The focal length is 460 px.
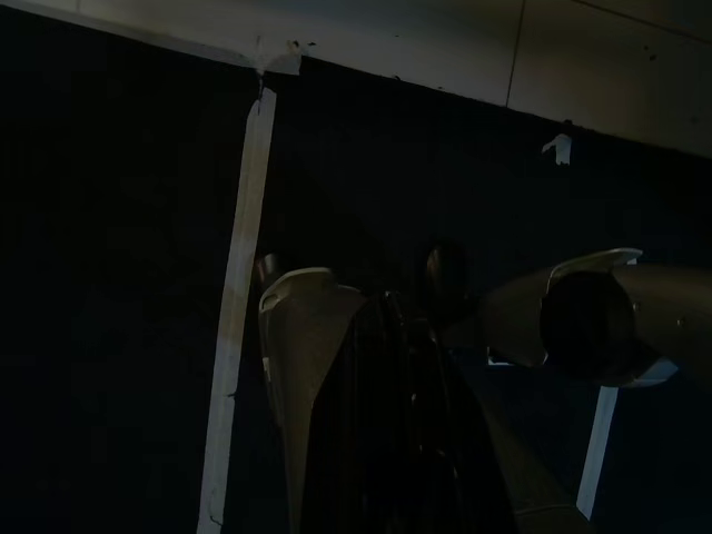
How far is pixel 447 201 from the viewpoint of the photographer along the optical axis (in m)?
0.683

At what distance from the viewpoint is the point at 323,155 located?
63.2 cm

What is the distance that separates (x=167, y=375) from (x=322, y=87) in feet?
1.501

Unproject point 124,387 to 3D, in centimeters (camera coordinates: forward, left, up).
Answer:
(61.9, 32.7, -16.8)

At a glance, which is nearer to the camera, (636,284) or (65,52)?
(636,284)

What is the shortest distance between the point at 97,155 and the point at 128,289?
0.589 ft

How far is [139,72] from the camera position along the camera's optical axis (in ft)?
1.879

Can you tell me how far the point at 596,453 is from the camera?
81.6 centimetres

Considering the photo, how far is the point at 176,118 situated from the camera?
58.9cm

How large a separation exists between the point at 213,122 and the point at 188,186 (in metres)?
0.091

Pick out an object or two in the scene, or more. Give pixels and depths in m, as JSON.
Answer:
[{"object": "dark floor mat", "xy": [110, 279], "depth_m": 0.596}]

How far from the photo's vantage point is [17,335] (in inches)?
22.86

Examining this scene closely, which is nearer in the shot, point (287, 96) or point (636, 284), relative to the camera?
point (636, 284)

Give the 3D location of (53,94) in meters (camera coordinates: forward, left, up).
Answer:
(0.553, 0.381, 0.215)

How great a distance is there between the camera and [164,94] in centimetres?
58.2

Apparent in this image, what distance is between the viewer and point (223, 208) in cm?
61.6

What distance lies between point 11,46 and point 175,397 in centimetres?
48.8
